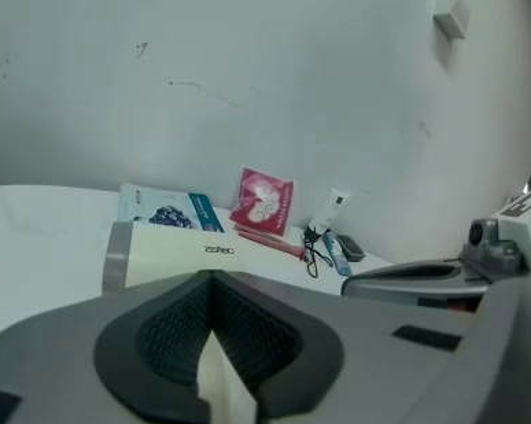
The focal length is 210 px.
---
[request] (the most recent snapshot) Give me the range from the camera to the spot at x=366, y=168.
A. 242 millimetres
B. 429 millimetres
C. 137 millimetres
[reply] B
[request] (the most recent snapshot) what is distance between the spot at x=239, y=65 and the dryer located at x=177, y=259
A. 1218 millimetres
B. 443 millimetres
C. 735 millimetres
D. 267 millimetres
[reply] D
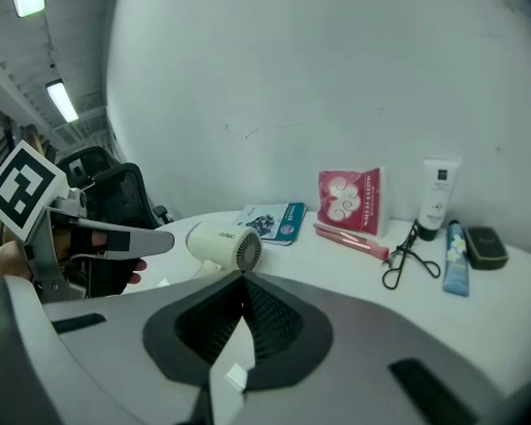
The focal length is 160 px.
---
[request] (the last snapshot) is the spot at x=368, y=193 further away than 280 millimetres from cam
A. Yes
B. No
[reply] B
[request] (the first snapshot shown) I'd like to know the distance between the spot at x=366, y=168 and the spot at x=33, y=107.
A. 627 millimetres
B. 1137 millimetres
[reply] A
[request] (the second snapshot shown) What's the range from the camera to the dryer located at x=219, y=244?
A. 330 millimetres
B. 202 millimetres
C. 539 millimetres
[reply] B
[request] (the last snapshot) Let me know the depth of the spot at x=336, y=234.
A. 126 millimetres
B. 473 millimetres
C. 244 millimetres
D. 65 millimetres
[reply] C
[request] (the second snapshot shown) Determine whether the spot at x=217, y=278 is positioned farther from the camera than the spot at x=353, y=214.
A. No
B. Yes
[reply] A
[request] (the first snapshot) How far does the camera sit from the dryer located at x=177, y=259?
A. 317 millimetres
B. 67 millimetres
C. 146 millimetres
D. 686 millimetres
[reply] C
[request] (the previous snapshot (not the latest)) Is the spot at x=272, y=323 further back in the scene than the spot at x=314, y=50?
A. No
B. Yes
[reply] A
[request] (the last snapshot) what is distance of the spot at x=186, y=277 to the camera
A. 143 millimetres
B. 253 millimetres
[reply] B
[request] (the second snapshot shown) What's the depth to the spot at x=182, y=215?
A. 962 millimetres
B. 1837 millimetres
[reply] A
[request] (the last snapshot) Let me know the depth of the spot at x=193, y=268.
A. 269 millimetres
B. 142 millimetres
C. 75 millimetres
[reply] A
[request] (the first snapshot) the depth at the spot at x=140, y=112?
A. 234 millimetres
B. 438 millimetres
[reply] A
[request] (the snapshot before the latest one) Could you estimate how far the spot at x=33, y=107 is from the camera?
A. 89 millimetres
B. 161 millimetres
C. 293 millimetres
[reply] B
